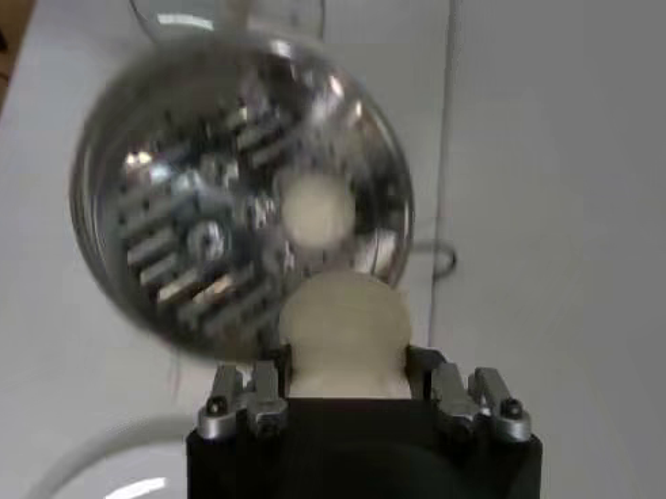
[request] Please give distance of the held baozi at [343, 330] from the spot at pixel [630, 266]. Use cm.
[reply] 76 cm
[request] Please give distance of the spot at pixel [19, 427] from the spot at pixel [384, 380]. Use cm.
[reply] 46 cm
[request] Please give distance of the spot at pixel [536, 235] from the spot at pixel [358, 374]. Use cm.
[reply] 61 cm
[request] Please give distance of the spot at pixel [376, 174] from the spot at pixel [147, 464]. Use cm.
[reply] 41 cm
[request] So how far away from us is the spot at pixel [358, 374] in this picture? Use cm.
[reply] 23 cm
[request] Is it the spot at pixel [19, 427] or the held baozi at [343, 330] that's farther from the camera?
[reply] The spot at pixel [19, 427]
